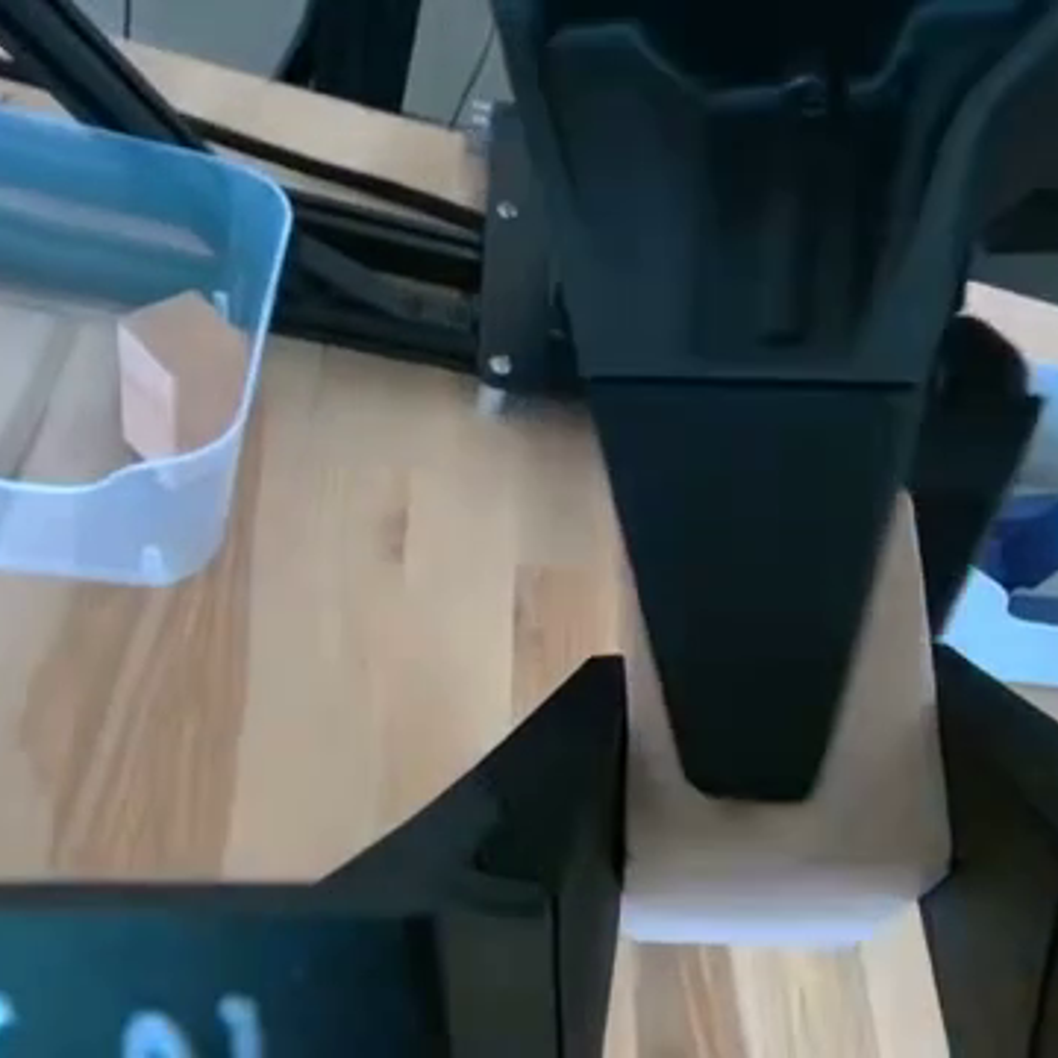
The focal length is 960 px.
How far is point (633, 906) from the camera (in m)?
0.094
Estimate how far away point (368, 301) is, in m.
0.414
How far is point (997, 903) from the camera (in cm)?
7.1
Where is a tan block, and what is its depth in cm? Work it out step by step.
Pixel: (177, 339)
Opposite edges: (121, 374), (245, 374)
Apparent size = 245 - 121 = 124 px
Real size ≈ 4.3 cm
Distance from the camera = focal length · real size / apparent size = 960 · 4.3 / 124 = 33.3 cm
